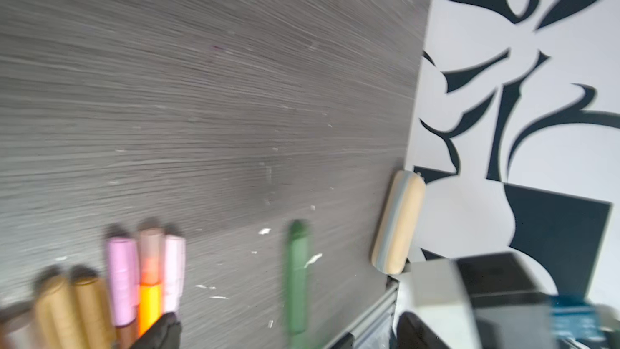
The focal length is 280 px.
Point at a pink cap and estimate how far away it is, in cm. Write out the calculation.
Pixel: (123, 251)
Edge pixels: (122, 237), (125, 325)
Apparent span = √((125 - 122)² + (325 - 237)²) = 88 px
Physical span ≈ 6.1 cm
Distance from the camera = focal length × physical span / apparent span = 280 × 6.1 / 88 = 19.4 cm
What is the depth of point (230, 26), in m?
0.226
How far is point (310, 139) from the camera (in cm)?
32.4
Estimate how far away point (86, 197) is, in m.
0.174
